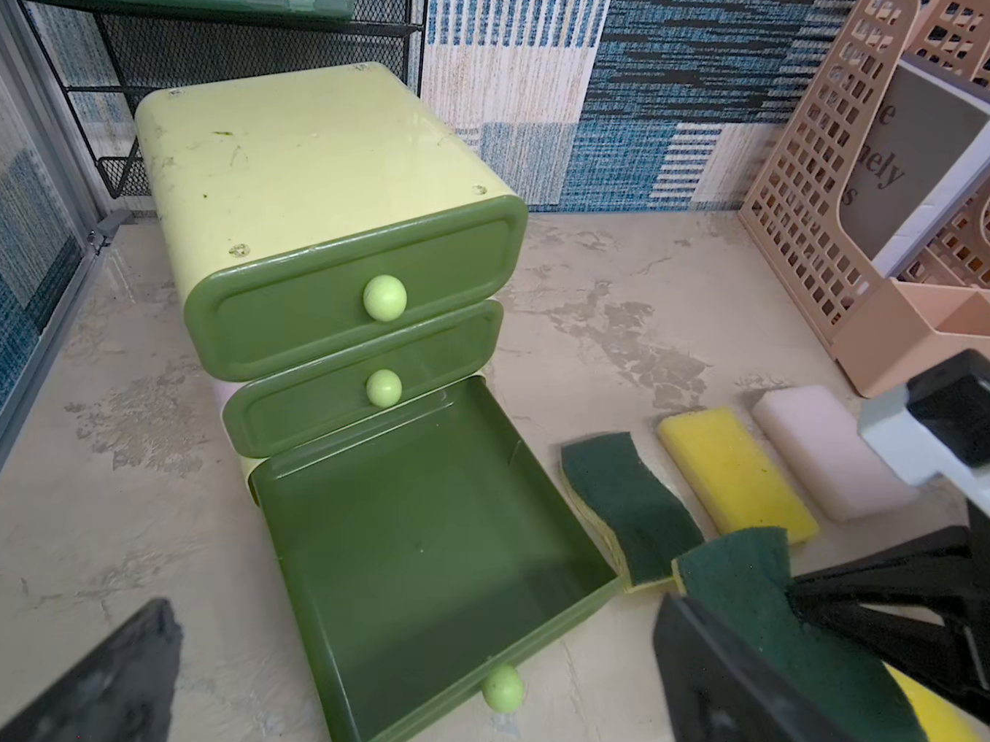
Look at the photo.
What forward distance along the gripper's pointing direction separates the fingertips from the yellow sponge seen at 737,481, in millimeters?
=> 250 mm in the pointing direction.
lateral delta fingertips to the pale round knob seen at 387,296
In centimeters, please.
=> I'd say 2.2 cm left.
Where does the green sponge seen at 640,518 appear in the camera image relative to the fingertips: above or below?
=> In the camera image, the green sponge seen at 640,518 is above the fingertips.
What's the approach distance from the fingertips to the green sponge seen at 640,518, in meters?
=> 0.215 m forward.
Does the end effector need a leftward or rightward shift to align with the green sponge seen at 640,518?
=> For the green sponge seen at 640,518, it's right.
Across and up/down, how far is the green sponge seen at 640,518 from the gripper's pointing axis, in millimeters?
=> The in-plane displacement from the gripper axis to the green sponge seen at 640,518 amounts to 163 mm right and 189 mm down.
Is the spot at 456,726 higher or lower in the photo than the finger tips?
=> The spot at 456,726 is lower in the photo.
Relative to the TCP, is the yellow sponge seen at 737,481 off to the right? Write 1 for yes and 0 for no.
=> 1
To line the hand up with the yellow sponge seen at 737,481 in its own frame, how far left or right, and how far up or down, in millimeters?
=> It's 256 mm right and 186 mm down in the gripper's frame.
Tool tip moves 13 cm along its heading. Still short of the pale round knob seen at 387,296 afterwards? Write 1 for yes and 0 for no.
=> 1
